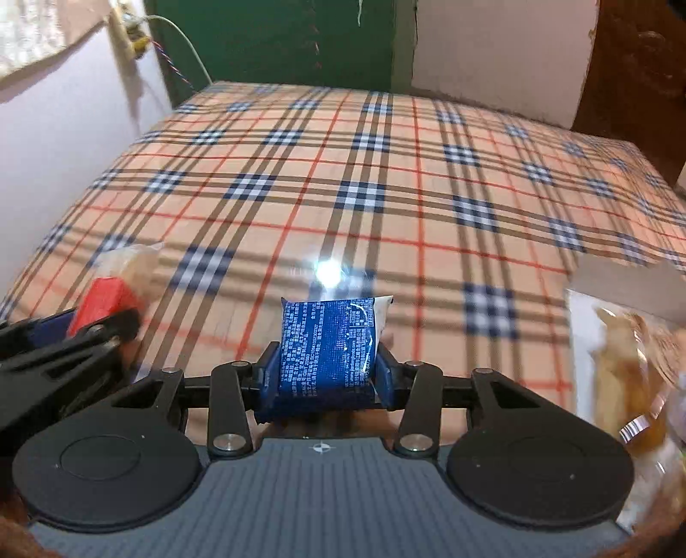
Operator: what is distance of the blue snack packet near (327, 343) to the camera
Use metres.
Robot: ~0.126 meters
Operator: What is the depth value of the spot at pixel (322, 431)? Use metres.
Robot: ~0.143 meters
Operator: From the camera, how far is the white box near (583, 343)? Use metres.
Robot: ~0.159 meters
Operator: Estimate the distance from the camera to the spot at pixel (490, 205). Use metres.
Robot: ~0.247 meters
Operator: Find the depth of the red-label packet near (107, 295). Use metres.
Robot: ~0.160 meters
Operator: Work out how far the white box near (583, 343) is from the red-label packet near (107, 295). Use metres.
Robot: ~0.310 meters
